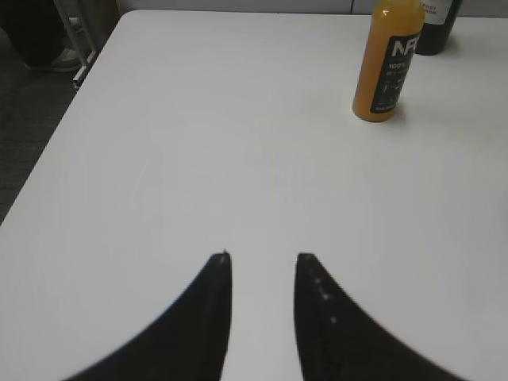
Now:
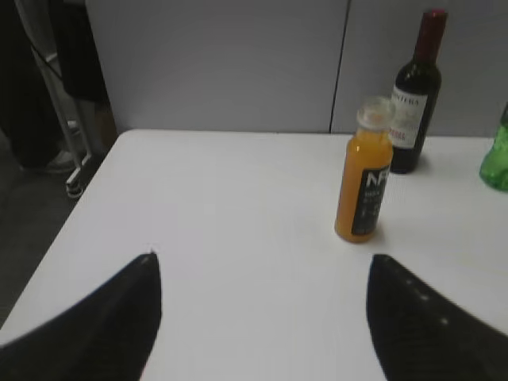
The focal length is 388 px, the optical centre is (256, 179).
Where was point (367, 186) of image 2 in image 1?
[393, 56]
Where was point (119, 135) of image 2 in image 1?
[121, 16]
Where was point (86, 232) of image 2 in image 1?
[97, 110]
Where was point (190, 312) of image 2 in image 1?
[205, 183]
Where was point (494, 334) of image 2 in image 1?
on the gripper
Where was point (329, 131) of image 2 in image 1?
[350, 11]
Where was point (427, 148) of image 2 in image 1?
[457, 29]
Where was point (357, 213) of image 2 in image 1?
[378, 88]
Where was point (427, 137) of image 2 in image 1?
[458, 17]
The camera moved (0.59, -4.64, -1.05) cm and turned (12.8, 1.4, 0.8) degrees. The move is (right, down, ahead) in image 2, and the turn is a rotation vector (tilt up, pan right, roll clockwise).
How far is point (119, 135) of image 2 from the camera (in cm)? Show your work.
In image 1: (121, 16)
Lens distortion: small
With the camera's turn undone = (121, 16) rotated by (-12.8, -1.4, -0.8) degrees = (118, 112)
Parallax in y = 112 - 135 = -23 px
Pixels from centre = 112 - 179 = -67 px
Depth = (focal length × move down - pixels from centre × move ahead) / parallax = (388 × (-4.64) - (-67) × (-1.05)) / (-23) = (-1800.32 - 70.35) / (-23) = -1870.67 / (-23) = 81.3 cm
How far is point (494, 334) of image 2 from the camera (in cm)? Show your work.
In image 1: it moves with the camera, so can't triangulate
Depth ≈ 7.7 cm
